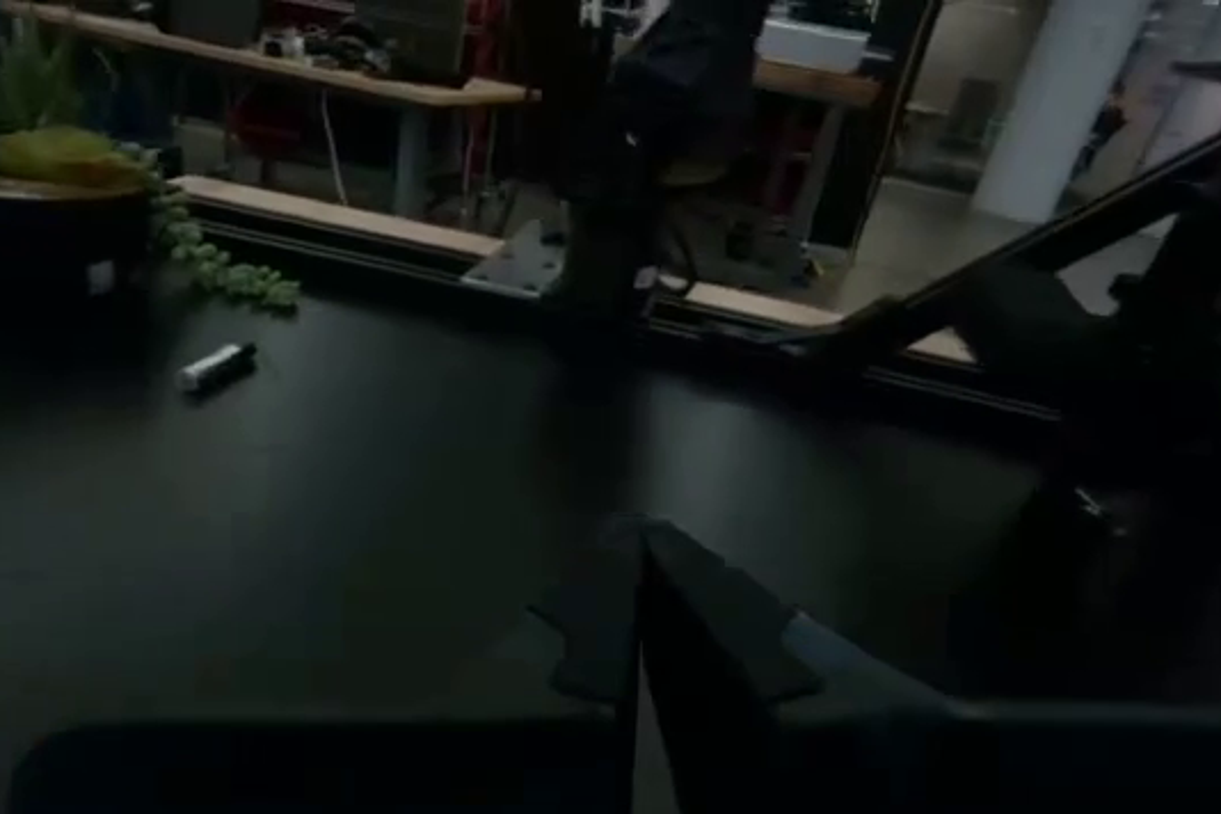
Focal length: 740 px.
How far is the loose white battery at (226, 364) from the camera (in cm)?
35.7
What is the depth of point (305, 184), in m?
3.049
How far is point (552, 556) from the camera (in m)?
0.264
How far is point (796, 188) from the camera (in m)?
2.687
